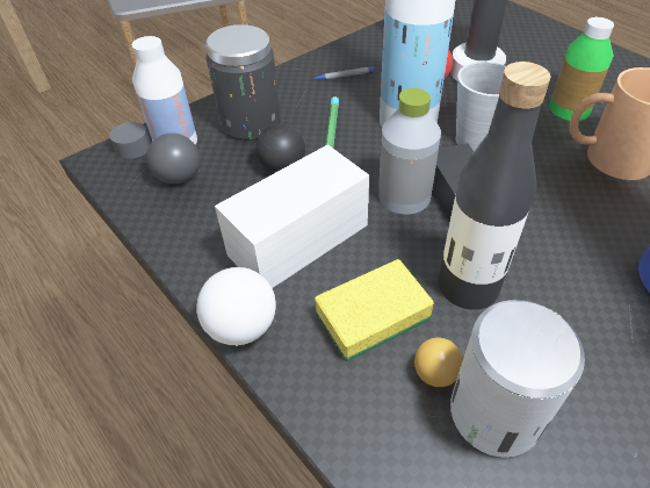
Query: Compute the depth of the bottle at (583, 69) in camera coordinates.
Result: 63.2 centimeters
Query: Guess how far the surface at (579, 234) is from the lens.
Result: 55.5 centimeters
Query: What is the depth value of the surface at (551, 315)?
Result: 36.2 centimeters
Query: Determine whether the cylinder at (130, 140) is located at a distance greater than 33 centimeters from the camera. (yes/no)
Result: yes
